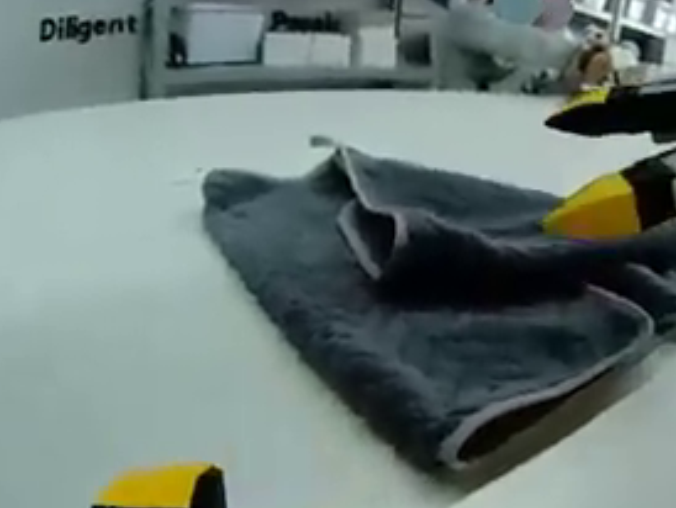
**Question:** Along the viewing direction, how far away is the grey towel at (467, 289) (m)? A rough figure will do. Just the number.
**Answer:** 0.29

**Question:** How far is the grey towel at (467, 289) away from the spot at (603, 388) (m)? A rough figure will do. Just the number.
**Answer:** 0.10

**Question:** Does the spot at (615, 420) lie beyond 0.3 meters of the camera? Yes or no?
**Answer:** no

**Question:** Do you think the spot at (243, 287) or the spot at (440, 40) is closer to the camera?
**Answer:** spot at (243, 287)

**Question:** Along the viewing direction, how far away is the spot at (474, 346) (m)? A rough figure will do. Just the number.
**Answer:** 0.25

